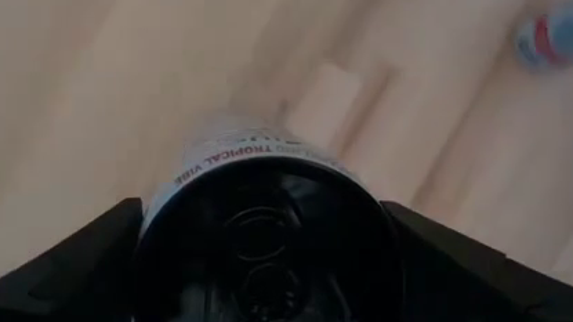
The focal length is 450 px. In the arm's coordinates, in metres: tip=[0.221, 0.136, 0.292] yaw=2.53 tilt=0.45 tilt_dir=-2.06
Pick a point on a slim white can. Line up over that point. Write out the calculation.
Slim white can: at (260, 268)
Going straight down, the gripper lands at: (270, 226)
Error right in the picture ~ -0.003 m
Error up in the picture ~ -0.007 m
Picture right, in the arm's axes = (cos(yaw), sin(yaw)) = (cos(2.53), sin(2.53)) = (-0.819, 0.574)
Picture up, in the arm's axes = (-sin(yaw), cos(yaw)) = (-0.574, -0.819)
Move = error right * picture right + error up * picture up = -0.003 * (-0.819, 0.574) + (-0.007) * (-0.574, -0.819) = (0.006, 0.004) m
New position = tip + move = (0.221, 0.136) + (0.006, 0.004) = (0.227, 0.140) m
Distance to move = sqrt(0.006**2 + 0.004**2) = 0.007 m
Already lined up (within 0.02 m)? 0.007 < 0.02, so yes
